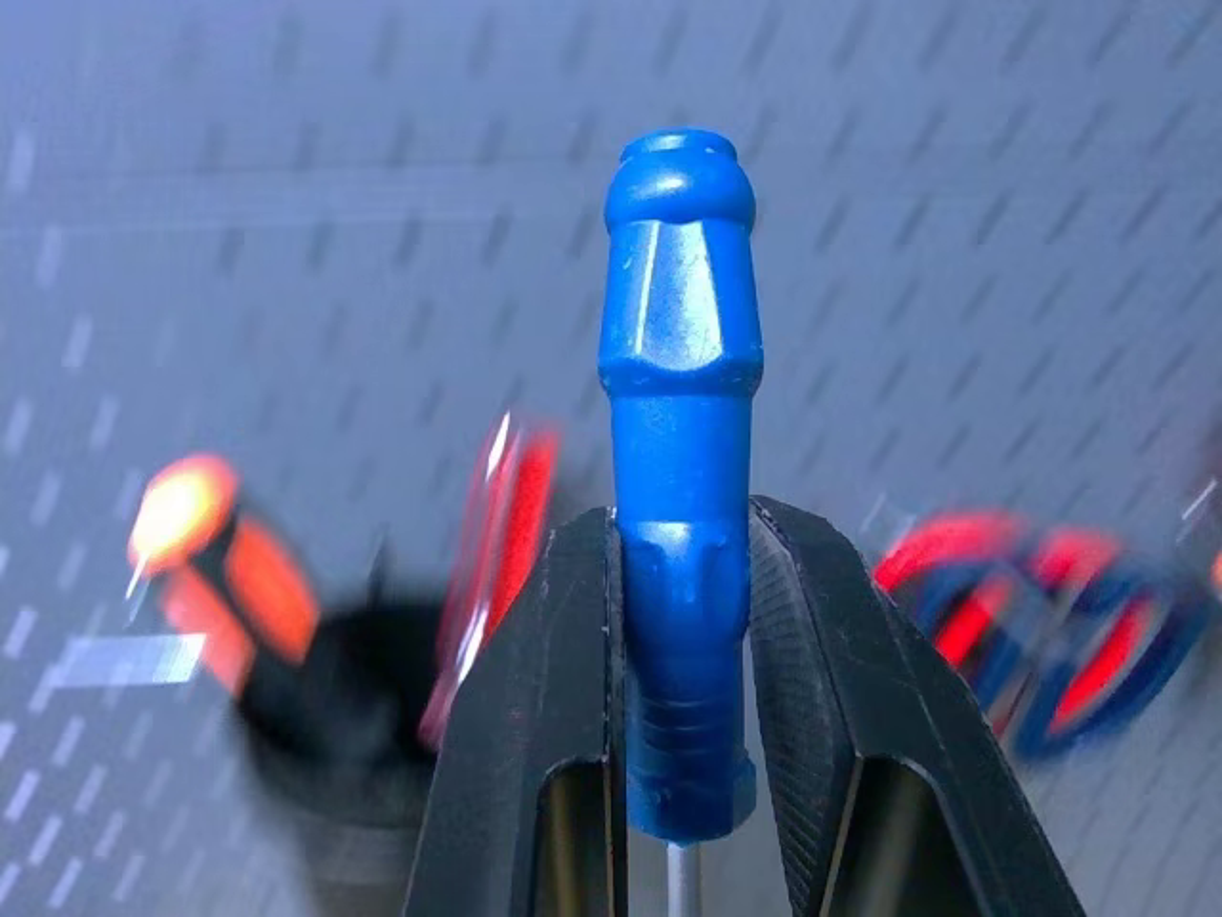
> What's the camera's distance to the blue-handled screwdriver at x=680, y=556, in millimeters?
90 mm, roughly.
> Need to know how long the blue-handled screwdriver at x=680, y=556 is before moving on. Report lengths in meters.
I'd guess 0.09 m.
